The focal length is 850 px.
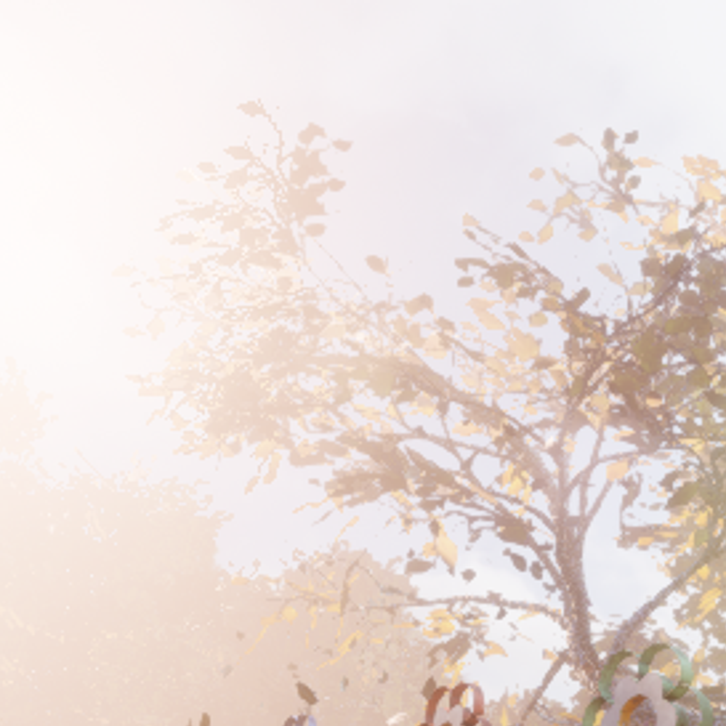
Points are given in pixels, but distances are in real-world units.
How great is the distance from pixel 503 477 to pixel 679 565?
21.1 metres

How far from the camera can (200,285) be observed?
27.6 meters

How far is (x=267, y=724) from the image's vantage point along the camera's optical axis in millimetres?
58615

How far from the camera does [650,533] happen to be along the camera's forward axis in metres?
49.4

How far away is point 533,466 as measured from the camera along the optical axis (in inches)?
1067

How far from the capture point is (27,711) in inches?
2611

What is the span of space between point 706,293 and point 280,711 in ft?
143

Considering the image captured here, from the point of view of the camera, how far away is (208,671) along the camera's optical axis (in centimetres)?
7576

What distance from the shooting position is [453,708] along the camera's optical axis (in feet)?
26.0

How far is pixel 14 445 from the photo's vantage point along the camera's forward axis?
80369mm

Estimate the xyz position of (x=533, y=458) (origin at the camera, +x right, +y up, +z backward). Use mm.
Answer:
(5717, -3169, -27127)

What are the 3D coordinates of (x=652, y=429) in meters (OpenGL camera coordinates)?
(6.63, -1.52, -18.48)

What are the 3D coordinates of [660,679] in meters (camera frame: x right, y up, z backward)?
(2.19, -2.30, -5.84)

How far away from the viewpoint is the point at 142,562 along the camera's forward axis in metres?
79.1
